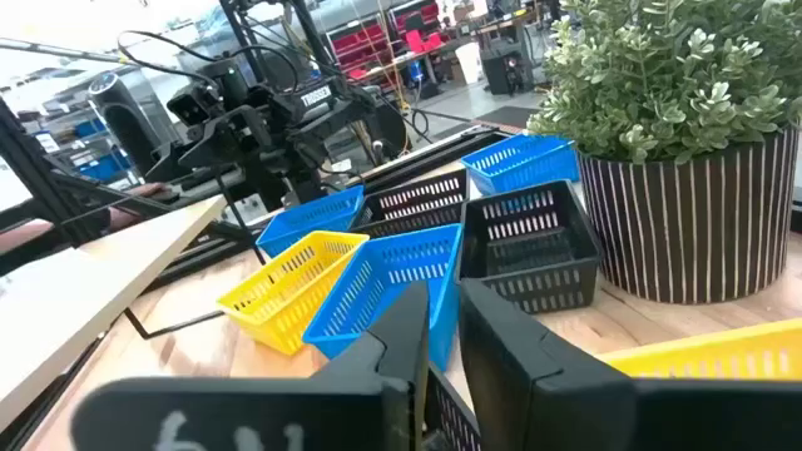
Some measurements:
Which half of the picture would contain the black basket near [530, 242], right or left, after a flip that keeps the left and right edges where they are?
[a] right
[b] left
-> [a] right
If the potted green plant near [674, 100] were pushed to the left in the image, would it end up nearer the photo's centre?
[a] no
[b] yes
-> [b] yes
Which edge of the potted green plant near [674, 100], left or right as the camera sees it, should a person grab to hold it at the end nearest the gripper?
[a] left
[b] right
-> [a] left
